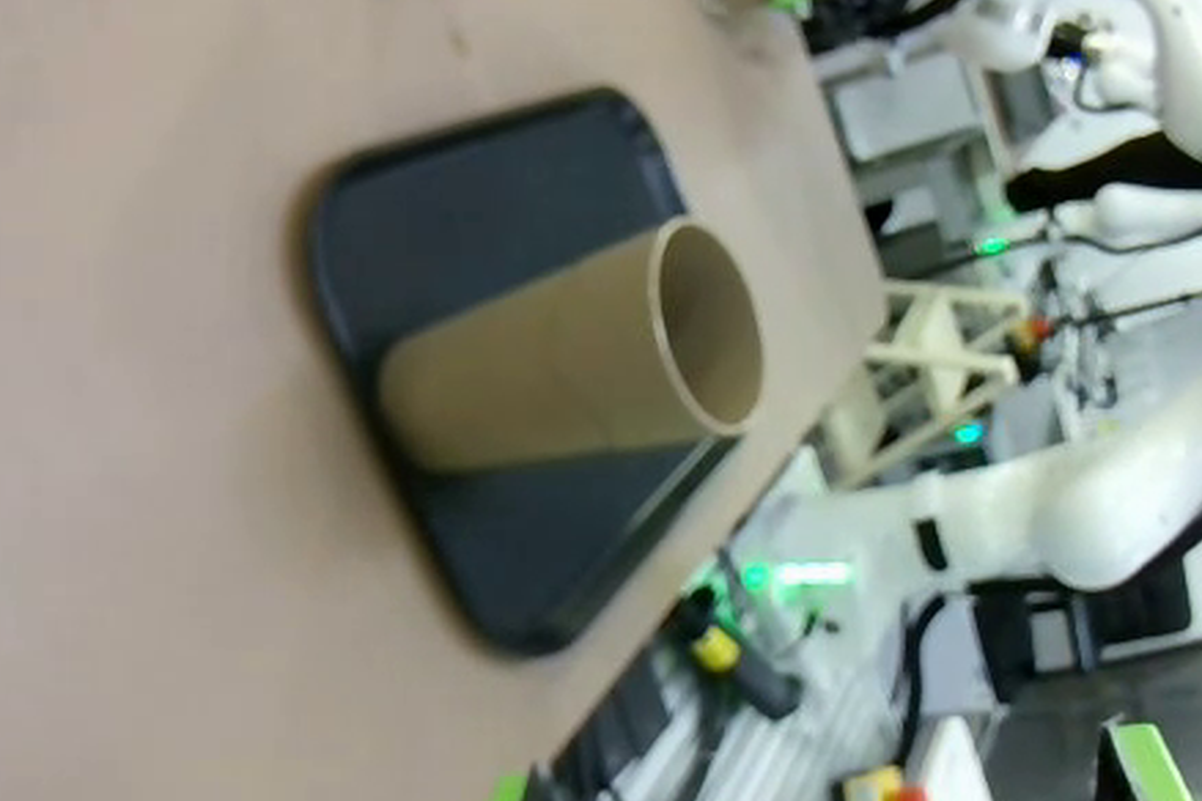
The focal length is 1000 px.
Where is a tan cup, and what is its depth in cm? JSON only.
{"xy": [621, 352], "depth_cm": 35.5}
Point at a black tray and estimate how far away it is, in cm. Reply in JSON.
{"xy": [432, 223], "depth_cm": 47.8}
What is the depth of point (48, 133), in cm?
29.7
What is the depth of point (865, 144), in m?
2.788
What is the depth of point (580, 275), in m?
0.376
